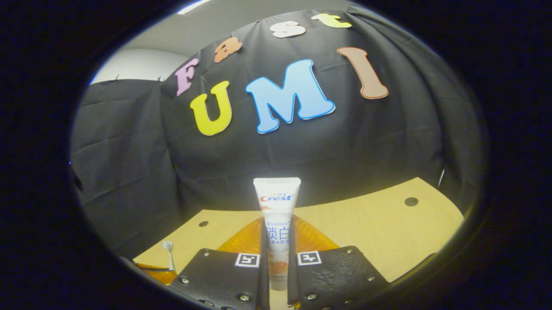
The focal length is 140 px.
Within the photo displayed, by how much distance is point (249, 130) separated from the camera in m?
0.606

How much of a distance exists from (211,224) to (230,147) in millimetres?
419

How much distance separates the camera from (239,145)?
632 millimetres

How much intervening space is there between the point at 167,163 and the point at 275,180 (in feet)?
3.228

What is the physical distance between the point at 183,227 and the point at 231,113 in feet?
2.199

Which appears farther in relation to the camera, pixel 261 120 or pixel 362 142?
pixel 261 120

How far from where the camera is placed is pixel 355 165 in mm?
474

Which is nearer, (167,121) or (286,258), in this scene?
(286,258)

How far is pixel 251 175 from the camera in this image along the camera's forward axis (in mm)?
634

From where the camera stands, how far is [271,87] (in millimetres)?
535

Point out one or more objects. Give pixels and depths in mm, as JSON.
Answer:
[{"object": "toothpaste tube", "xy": [276, 215], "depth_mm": 128}]

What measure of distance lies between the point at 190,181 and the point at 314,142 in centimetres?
80.5

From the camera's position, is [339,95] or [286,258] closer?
[286,258]

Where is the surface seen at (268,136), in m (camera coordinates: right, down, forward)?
(-0.036, -0.107, 0.577)

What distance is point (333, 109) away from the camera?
45.6 centimetres

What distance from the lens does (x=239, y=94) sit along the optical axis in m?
0.599

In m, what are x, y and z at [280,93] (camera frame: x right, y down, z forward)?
(0.015, -0.315, 0.526)

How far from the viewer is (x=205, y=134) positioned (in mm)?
701
